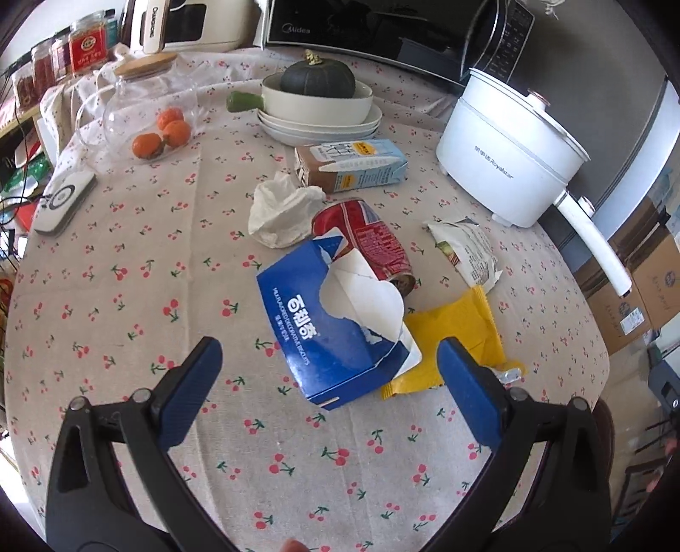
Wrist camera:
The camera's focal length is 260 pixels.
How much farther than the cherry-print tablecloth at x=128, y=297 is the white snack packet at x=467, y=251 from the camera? 7.6 cm
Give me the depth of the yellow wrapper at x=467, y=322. 17.3 cm
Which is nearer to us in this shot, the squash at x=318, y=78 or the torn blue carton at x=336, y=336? the torn blue carton
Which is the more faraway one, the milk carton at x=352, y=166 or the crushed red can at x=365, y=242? the milk carton
